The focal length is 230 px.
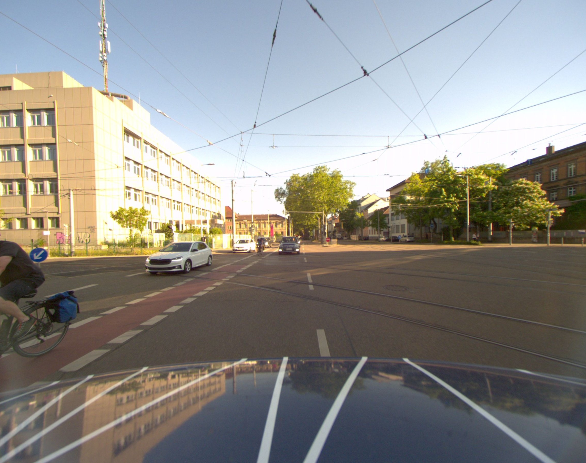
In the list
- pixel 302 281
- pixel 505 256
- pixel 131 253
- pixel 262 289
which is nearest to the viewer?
pixel 262 289

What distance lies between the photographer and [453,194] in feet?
118

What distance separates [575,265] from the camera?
10976mm

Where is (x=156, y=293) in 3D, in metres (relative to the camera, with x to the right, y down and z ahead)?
(-4.37, 1.97, 7.25)

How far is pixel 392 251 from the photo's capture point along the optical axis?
69.0 feet

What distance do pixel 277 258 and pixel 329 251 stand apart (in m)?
6.59

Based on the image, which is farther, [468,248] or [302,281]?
[468,248]

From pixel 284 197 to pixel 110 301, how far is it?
70140 millimetres

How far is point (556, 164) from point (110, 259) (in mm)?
69770

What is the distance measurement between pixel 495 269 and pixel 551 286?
11.1ft

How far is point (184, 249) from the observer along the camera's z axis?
12356mm

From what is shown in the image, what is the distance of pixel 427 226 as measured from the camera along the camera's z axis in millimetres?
52486

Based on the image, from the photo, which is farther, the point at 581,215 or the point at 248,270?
the point at 581,215

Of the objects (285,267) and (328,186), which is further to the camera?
(328,186)

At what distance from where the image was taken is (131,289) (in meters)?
7.82

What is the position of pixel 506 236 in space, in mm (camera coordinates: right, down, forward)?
(31805, 792, 35977)

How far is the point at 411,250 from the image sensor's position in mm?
21666

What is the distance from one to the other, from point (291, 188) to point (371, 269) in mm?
55388

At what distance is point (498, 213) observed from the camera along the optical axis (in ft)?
117

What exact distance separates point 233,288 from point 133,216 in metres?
21.1

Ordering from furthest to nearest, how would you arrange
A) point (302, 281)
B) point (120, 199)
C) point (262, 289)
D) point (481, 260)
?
1. point (120, 199)
2. point (481, 260)
3. point (302, 281)
4. point (262, 289)

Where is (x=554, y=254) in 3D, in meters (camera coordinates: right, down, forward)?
(17.42, 1.58, 16.12)

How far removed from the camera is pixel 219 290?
7.38 meters
